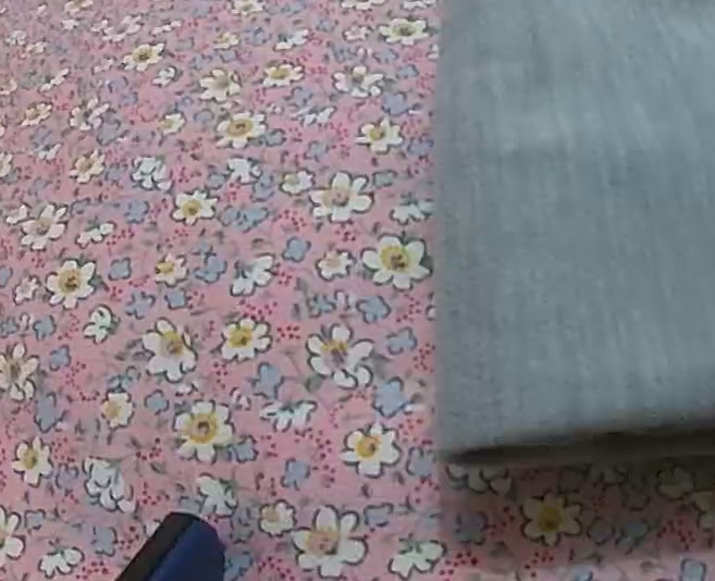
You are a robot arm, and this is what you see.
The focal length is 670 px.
Input: Tell me the distance from the camera to the point at (262, 15).
Output: Close to 7.8 in.
Input: which one is more distant the point at (229, 553) or the point at (251, 114)
Output: The point at (251, 114), by depth.
Input: What's the range from the camera to the point at (17, 381)?
Output: Maybe 5.6 in.
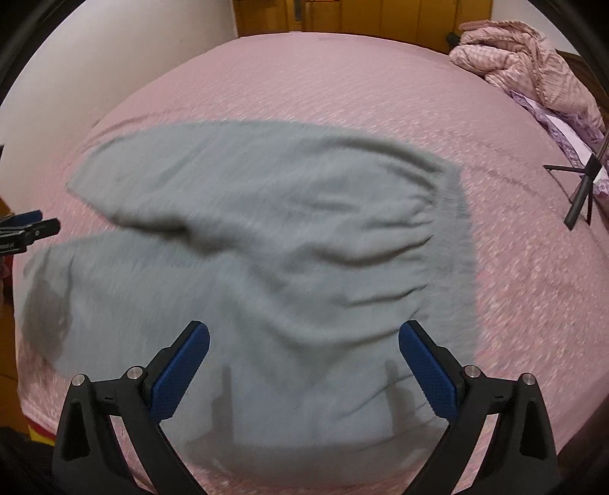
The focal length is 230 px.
Input: Tell me the distance from the camera to the point at (353, 270).
Output: Close to 6.6 in.
Input: which one is more distant the point at (330, 359) or the point at (144, 242)
Output: The point at (144, 242), by depth.
Input: What's the range from the camera to the point at (128, 295)?
Output: Maybe 7.0 in.
